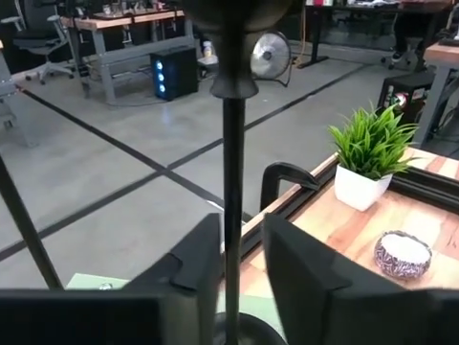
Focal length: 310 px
If you want to line up with the potted plant at pixel (371, 158), is it a left or a right move?
Answer:
Should be right.
In the approach direction, what's the distance between the fingertips and the potted plant at pixel (371, 158)?
Answer:
343 mm forward.
